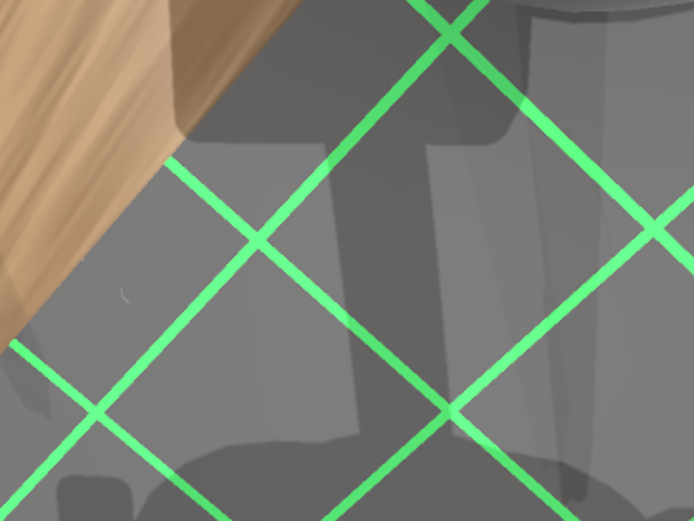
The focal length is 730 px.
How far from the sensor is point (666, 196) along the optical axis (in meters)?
0.118

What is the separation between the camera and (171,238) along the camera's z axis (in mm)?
119

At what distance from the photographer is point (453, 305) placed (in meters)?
0.123

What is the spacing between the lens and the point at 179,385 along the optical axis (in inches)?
4.99

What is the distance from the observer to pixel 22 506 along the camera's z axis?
0.134 meters

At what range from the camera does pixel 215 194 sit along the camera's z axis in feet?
0.385

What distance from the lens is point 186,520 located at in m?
0.134

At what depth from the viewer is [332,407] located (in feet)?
0.419
